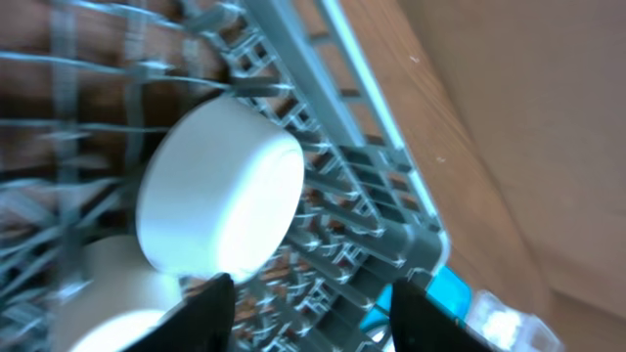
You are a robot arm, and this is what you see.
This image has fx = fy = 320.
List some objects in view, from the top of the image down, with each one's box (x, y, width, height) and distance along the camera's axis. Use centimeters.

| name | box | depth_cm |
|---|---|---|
| gray dish rack | [0, 0, 450, 351] | 26.6 |
| white cup | [136, 98, 168, 186] | 16.8 |
| clear plastic object | [466, 290, 98, 62] | 72.4 |

